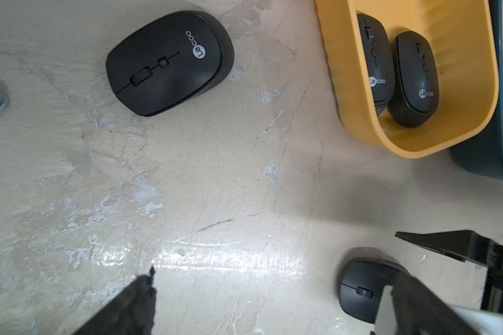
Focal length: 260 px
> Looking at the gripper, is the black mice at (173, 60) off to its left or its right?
left
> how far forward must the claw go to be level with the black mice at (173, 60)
13.3cm
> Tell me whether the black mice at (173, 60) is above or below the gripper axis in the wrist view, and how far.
up 5.4cm
